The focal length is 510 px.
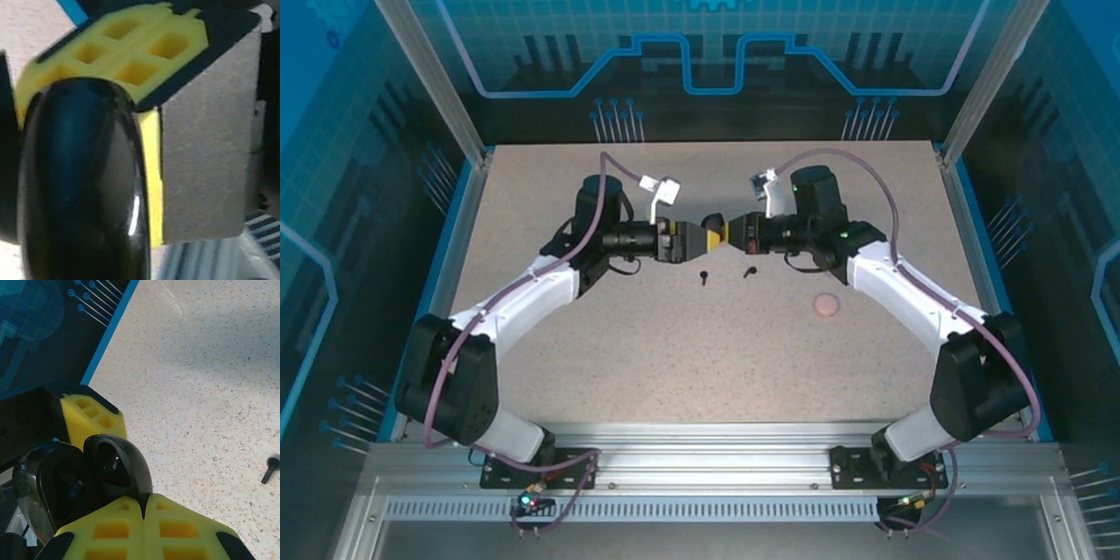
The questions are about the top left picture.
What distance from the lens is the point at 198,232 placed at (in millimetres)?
128

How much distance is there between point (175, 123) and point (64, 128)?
3.9 cm

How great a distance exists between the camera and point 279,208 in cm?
15.5

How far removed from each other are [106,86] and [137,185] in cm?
1.8

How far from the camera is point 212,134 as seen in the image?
11.9 centimetres

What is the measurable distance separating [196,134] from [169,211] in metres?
0.02

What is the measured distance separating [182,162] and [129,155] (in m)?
0.04

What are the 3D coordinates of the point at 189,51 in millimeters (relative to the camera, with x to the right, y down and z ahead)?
(11, -20, 118)

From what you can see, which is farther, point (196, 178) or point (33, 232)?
point (196, 178)

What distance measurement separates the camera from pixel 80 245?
70 millimetres

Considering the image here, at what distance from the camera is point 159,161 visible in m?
0.11

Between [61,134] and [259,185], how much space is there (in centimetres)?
9.0

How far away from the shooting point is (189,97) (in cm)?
11.0

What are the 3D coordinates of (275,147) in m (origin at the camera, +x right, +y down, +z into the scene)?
(0.038, 0.002, 0.149)

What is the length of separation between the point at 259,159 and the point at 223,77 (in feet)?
0.13

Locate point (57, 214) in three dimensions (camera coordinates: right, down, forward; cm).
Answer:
(-1.1, 1.0, 7.0)

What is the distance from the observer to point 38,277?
2.85 inches

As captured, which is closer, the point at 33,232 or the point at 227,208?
the point at 33,232

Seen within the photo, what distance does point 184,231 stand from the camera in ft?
0.41

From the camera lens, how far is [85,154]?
0.07 meters
